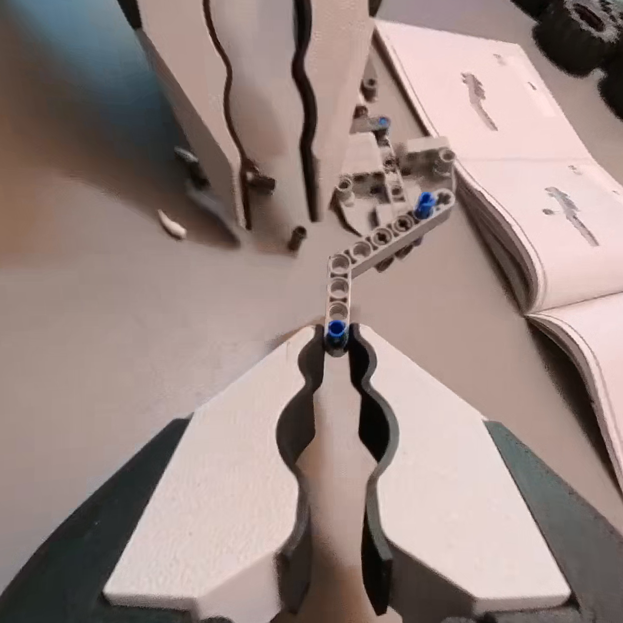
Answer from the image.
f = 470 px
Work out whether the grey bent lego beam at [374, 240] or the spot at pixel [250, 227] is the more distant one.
The spot at pixel [250, 227]
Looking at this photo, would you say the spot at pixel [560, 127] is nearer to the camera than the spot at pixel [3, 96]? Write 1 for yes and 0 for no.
0
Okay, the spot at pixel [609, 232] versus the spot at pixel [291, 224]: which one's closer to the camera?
The spot at pixel [291, 224]
